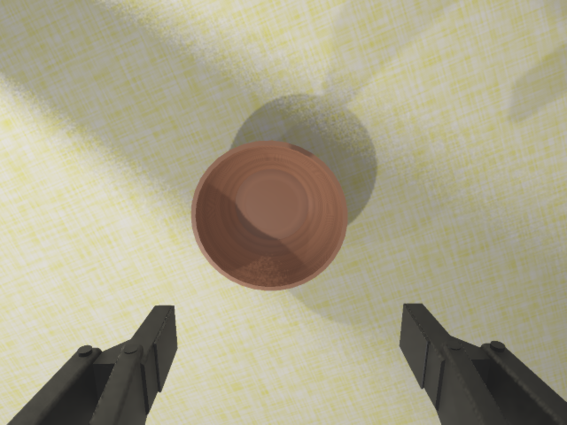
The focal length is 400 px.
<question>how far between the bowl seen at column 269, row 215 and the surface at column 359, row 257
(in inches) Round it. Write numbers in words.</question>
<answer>three inches</answer>
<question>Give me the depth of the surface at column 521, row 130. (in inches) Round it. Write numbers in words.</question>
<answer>eleven inches</answer>
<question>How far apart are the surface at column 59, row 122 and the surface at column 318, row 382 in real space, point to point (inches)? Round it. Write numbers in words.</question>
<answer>eleven inches</answer>
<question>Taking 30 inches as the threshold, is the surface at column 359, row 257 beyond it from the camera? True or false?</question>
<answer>false</answer>
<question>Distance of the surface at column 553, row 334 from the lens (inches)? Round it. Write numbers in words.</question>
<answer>thirteen inches</answer>
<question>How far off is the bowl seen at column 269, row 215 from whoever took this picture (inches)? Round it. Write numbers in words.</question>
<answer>twelve inches</answer>
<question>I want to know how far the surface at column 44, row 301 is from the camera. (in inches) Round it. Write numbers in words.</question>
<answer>thirteen inches</answer>
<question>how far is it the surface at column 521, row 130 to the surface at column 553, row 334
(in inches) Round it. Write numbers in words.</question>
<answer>seven inches</answer>
